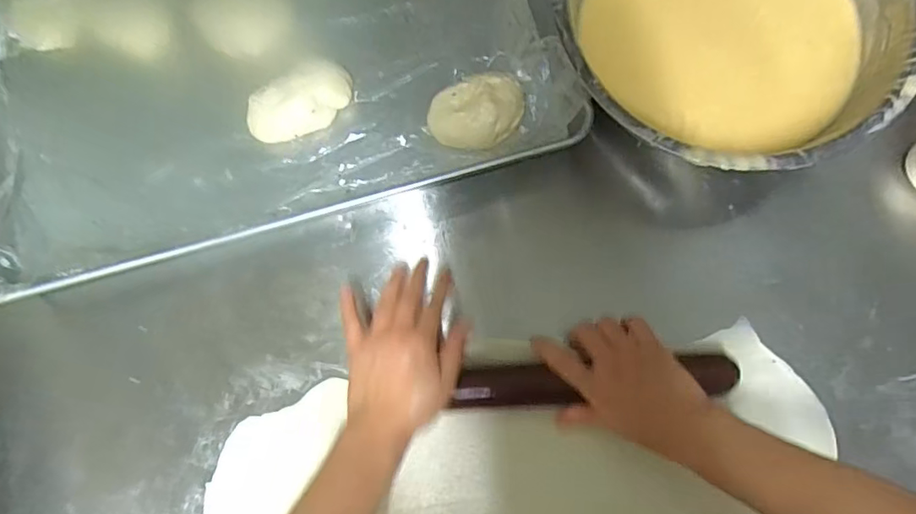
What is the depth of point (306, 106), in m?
0.521
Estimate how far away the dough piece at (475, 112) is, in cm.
52.5
